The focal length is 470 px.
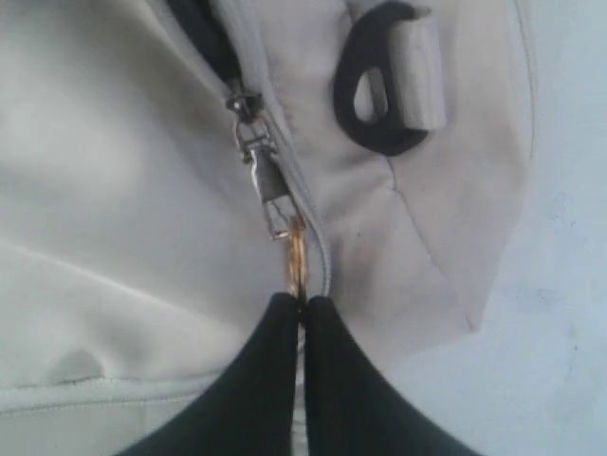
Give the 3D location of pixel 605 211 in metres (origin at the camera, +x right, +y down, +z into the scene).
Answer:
(0.170, 0.001, 0.264)

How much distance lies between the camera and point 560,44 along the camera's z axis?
25.2 centimetres

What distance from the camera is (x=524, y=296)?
0.269m

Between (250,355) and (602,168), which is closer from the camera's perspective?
(250,355)

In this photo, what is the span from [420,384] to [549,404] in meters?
0.078

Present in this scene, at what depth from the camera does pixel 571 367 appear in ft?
0.905

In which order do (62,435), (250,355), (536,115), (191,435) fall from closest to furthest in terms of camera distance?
(191,435) < (250,355) < (62,435) < (536,115)

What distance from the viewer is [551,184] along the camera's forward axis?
10.30 inches

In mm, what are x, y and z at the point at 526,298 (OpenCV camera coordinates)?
(128, 51, 269)

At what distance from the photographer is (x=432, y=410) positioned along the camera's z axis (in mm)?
276

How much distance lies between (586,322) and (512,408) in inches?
2.58

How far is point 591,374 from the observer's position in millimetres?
277

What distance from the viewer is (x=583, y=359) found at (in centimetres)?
27.5

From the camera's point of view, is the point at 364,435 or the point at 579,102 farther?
the point at 579,102

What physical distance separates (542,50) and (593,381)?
192 mm

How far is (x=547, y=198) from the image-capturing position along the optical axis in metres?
0.262

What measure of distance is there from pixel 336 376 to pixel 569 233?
235 mm

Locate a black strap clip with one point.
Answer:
(378, 90)
